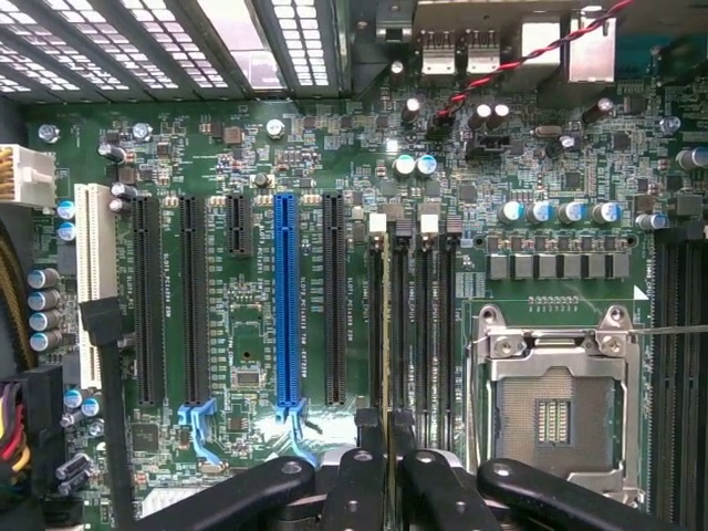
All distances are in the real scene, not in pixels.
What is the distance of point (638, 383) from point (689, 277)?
0.051 meters

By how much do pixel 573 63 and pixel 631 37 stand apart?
1.45 inches

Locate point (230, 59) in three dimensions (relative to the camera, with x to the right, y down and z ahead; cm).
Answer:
(-4.3, -7.5, 15.3)

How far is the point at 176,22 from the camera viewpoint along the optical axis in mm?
128

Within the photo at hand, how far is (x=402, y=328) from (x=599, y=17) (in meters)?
0.140

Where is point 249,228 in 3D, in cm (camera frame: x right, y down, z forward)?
(-4.5, -1.8, 18.8)

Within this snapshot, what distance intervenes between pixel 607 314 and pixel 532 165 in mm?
73

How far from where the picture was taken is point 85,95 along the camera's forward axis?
0.183 metres

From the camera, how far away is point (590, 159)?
189mm

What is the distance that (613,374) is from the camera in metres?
0.185

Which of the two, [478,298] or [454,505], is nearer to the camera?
[454,505]

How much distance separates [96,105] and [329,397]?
16.4 cm

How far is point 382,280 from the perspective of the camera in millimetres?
191

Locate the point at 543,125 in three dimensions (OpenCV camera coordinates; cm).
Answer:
(8.3, -6.3, 18.8)

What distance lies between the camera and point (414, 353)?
191 millimetres

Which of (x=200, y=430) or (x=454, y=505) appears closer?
(x=454, y=505)

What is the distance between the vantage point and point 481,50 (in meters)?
0.172

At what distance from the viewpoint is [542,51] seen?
0.141m

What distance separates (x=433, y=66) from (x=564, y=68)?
4.9 cm

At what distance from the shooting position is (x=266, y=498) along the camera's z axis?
3.58 inches

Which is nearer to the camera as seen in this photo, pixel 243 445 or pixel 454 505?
pixel 454 505
